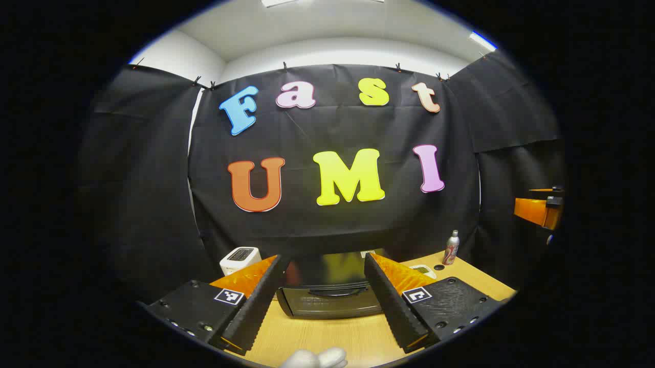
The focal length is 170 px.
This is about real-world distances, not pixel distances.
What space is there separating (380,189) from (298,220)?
42.4cm

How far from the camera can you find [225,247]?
717 millimetres

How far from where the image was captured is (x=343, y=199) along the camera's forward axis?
0.755 meters

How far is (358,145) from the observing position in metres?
0.774

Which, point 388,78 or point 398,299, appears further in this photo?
point 388,78

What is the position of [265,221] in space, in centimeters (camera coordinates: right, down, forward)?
(-29.1, 18.3, 72.8)

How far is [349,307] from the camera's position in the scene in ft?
1.018

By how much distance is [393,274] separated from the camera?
9.8cm

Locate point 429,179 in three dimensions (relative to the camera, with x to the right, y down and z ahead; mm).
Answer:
(540, -49, 732)

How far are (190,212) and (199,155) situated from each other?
0.356 meters

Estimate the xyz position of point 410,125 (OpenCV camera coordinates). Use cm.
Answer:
(46.3, -38.9, 75.1)

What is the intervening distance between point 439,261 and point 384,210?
1.322 ft

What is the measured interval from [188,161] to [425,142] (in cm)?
131.4

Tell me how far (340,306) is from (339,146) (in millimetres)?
732

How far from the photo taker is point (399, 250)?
726mm

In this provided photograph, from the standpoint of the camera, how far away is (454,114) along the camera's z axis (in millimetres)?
685

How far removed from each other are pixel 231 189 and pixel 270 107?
54.3 cm

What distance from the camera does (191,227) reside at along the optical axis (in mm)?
599

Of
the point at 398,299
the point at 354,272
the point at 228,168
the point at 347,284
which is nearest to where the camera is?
the point at 398,299

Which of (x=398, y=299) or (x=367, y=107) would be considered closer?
(x=398, y=299)

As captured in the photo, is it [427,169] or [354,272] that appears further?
[427,169]

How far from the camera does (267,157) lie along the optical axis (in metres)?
0.754

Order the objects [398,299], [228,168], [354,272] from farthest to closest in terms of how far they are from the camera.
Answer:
[228,168] > [354,272] > [398,299]
